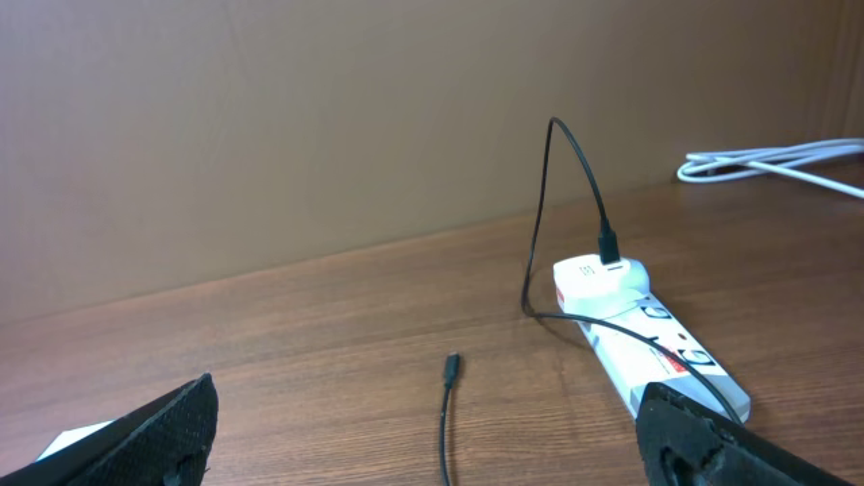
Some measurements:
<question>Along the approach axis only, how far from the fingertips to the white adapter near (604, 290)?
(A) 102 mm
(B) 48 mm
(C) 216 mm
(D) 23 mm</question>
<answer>(C) 216 mm</answer>
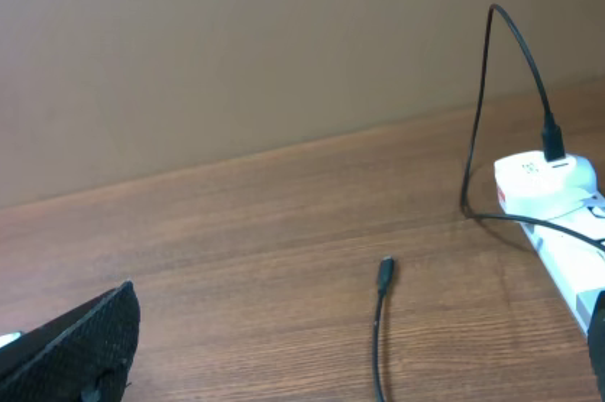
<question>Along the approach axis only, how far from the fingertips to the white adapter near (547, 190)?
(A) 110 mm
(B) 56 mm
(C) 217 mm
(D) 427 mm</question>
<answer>(C) 217 mm</answer>
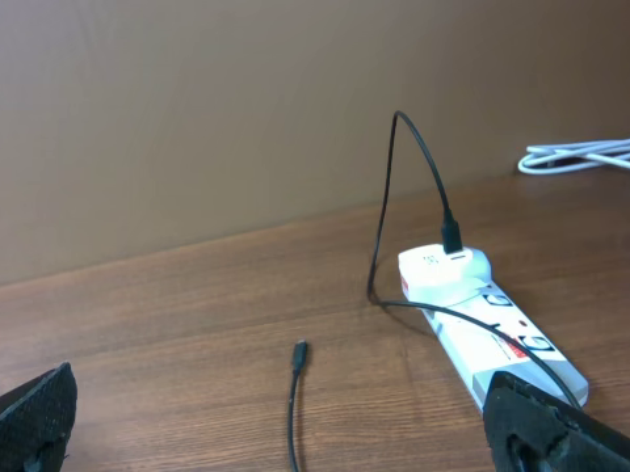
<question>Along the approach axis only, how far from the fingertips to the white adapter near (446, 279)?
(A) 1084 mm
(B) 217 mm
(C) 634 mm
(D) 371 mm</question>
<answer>(B) 217 mm</answer>
